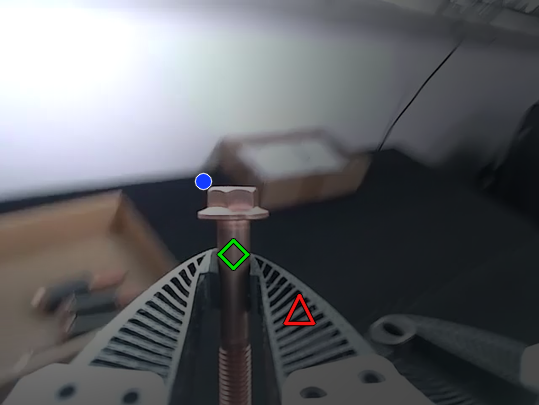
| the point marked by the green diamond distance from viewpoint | 0.123m. |
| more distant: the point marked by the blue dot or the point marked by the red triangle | The point marked by the blue dot. |
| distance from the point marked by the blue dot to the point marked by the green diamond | 0.475m. |
